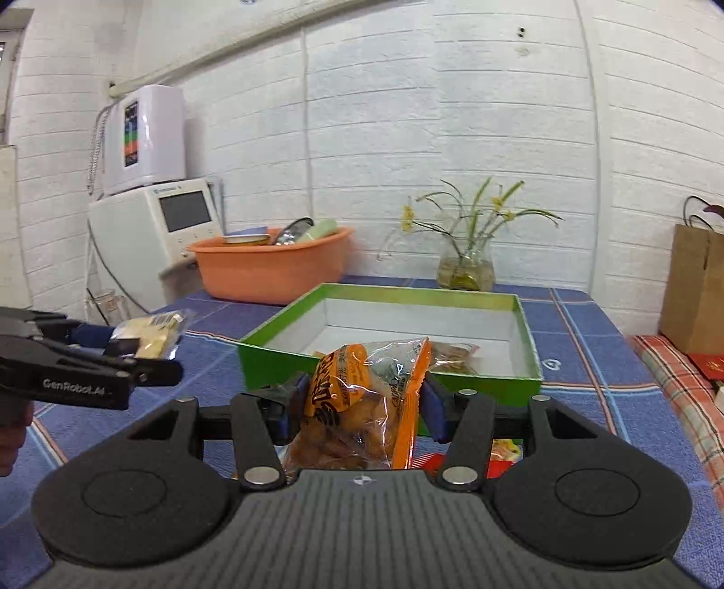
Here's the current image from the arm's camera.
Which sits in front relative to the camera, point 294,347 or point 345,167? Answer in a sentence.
In this photo, of point 294,347 and point 345,167, the one closer to the camera is point 294,347.
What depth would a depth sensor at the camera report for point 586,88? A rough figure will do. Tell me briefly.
The depth of point 586,88 is 49 centimetres.
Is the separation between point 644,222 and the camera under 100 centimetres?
Yes.
